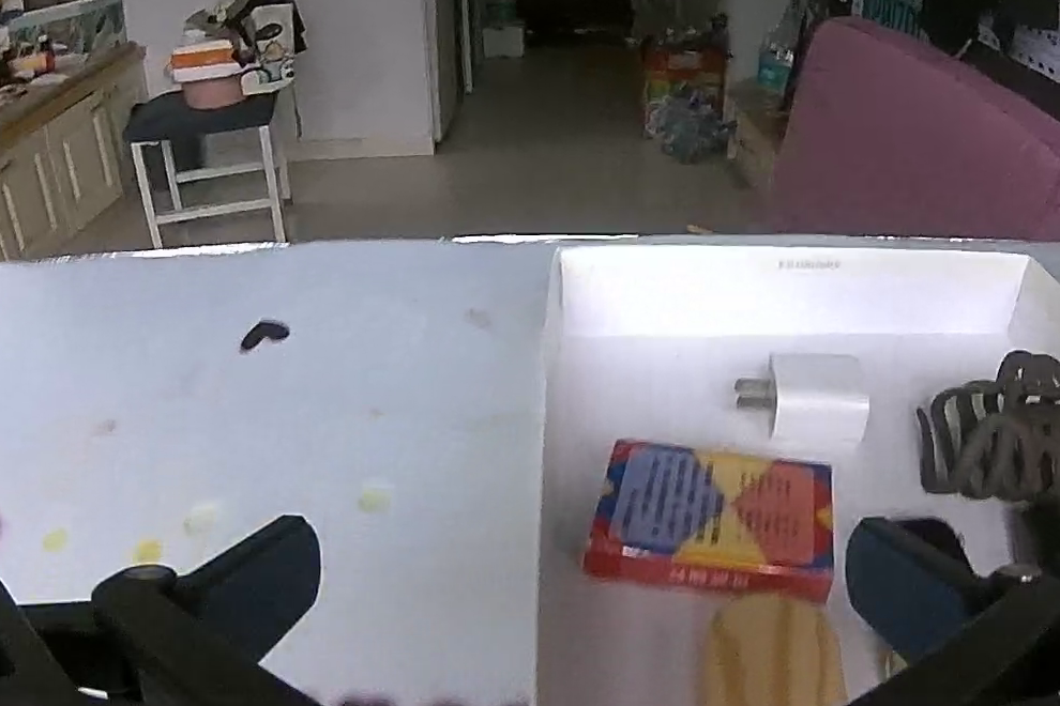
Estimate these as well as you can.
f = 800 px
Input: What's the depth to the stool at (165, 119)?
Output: 1921 millimeters
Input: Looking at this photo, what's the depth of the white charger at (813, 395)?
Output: 334 millimeters
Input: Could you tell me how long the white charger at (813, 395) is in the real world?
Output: 60 millimeters
